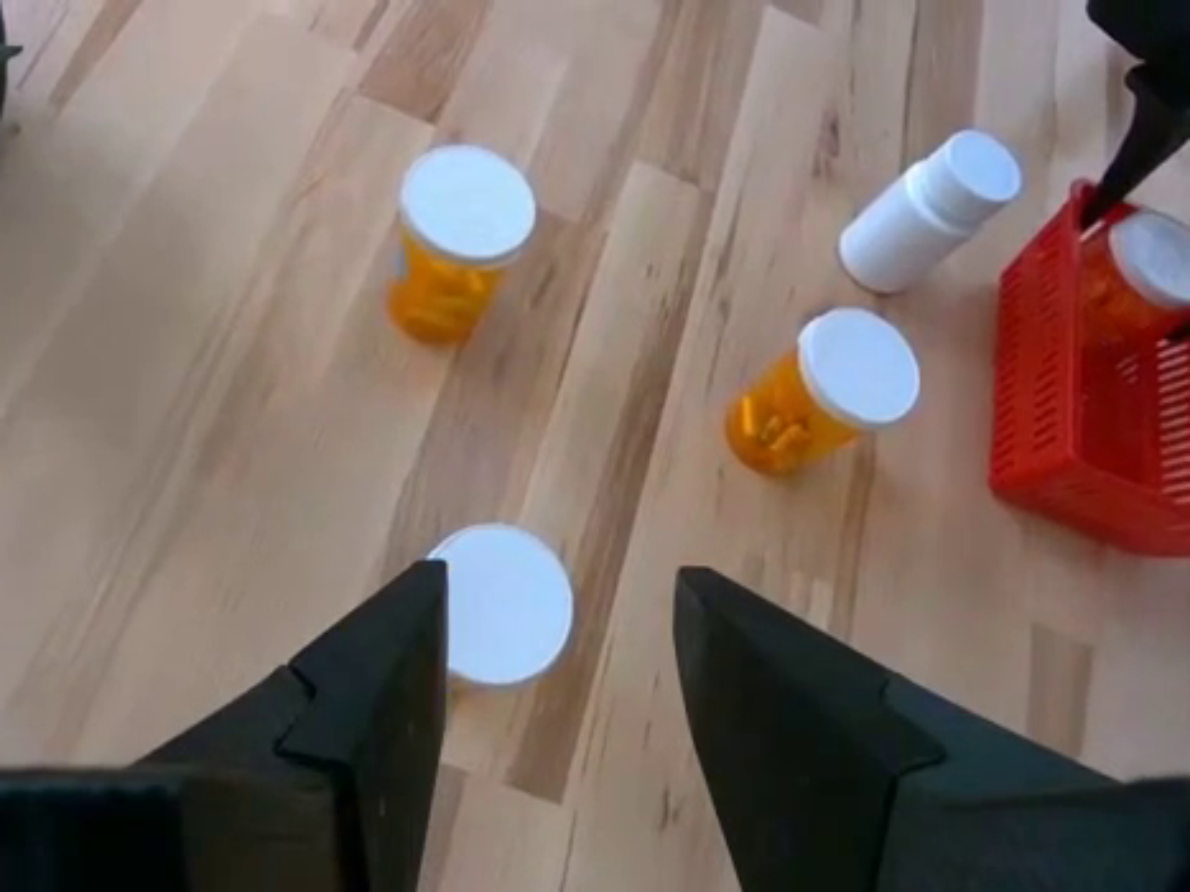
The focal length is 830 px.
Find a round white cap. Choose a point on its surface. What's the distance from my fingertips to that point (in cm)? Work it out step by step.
Where the fingertips would meet: at (573, 611), depth ≈ 11.0 cm
Round white cap: at (467, 192), depth ≈ 27.3 cm
Forward = object depth − fingertip depth = 27.3 − 11.0 = 16.3 cm
Right of the fingertips ≈ -2.0 cm
Down from the fingertips ≈ -11.0 cm
Total distance = √(forward² + right² + down²) = √(16.3² + (-2.0)² + (-11.0)²) = 19.8 cm
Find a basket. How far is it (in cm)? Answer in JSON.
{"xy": [1145, 442], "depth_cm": 40.0}
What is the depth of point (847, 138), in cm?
42.6
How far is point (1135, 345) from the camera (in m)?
0.415
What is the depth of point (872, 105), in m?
0.439
